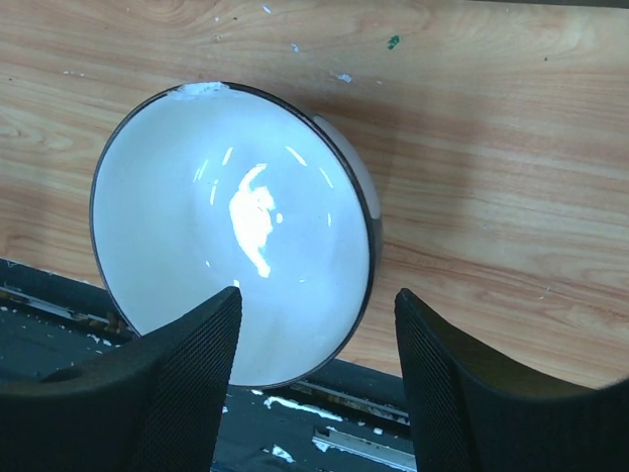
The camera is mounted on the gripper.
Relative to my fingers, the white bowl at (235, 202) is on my left.
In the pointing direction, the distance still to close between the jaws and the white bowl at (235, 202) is sixty-one millimetres.
